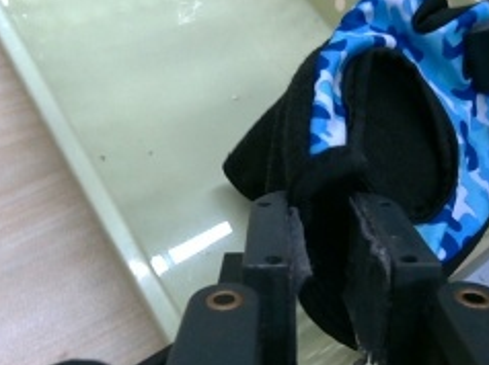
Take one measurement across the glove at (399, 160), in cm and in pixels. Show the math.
Actual span ≈ 7.9 cm
Edges: (299, 69), (482, 235)
Span in pixels = √((482 − 299)² + (235 − 69)²) = 247 px
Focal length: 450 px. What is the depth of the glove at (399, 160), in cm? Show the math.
Distance from the camera = focal length × actual span / span in pixels = 450 × 7.9 / 247 = 14.4 cm
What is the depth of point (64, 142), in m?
0.125
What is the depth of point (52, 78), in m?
0.224
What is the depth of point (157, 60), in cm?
25.0
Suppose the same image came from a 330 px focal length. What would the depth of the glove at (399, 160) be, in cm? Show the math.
Distance from the camera = focal length × actual span / span in pixels = 330 × 7.9 / 247 = 10.6 cm
